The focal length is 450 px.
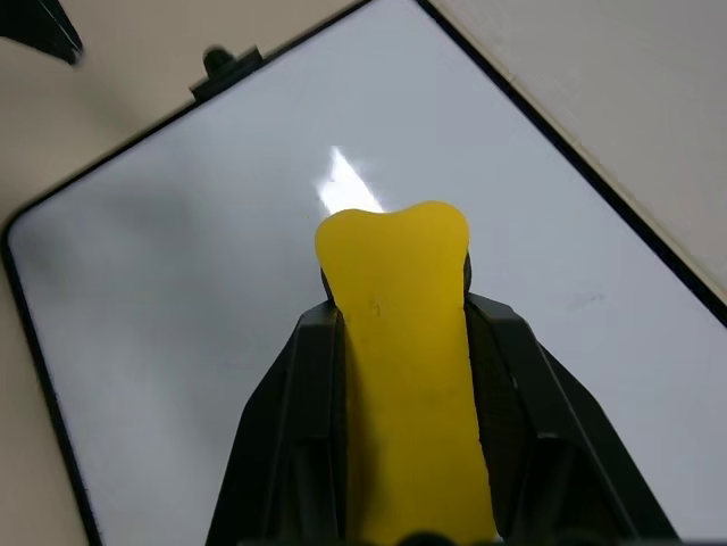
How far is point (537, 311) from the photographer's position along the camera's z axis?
0.146 m

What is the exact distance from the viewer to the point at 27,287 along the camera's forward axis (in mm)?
176

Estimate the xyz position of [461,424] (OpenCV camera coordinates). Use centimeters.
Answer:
(1.9, 2.8, 8.2)

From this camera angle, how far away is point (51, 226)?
0.596ft

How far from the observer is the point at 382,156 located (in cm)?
17.2

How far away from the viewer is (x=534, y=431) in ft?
0.203

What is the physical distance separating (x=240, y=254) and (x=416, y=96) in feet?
0.306

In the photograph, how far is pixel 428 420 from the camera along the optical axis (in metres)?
0.083

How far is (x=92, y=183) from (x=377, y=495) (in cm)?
17.3

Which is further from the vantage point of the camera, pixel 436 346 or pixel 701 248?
pixel 701 248

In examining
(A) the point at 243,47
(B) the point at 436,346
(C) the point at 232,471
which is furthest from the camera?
(A) the point at 243,47

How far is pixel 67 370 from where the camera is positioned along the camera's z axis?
0.539 ft

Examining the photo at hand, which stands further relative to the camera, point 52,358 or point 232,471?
point 52,358

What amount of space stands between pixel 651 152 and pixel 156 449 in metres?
0.210

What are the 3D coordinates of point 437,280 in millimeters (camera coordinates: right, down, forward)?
(17, 2, 95)

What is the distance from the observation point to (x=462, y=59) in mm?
183

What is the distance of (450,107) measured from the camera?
17.6 centimetres

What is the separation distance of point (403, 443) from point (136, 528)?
0.116 metres

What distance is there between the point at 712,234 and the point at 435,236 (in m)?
0.120

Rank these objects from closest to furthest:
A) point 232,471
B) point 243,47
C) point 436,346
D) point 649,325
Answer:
point 232,471 → point 436,346 → point 649,325 → point 243,47

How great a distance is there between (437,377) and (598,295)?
0.087m

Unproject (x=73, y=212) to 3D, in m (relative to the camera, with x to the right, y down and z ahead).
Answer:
(-0.117, -0.025, 0.182)

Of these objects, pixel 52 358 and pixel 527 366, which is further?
pixel 52 358
